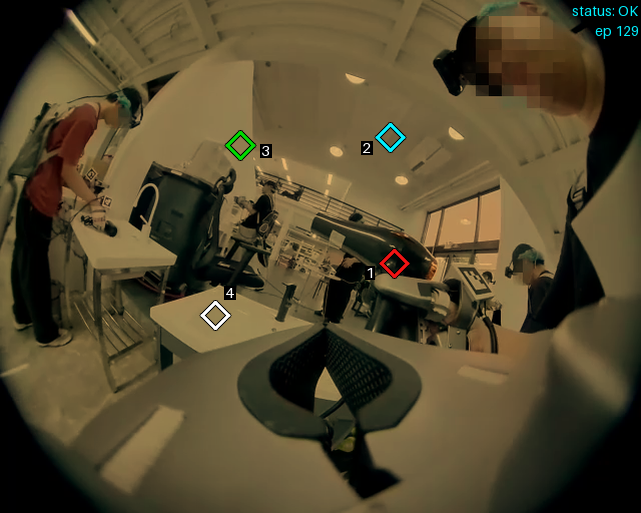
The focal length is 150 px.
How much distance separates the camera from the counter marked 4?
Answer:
About 18.1 inches.
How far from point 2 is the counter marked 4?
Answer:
About 221.4 inches.
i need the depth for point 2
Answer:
About 149.4 inches.
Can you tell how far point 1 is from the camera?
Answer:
About 8.9 inches.
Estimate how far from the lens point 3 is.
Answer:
About 97.4 inches.
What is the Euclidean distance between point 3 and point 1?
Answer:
About 143.0 inches.
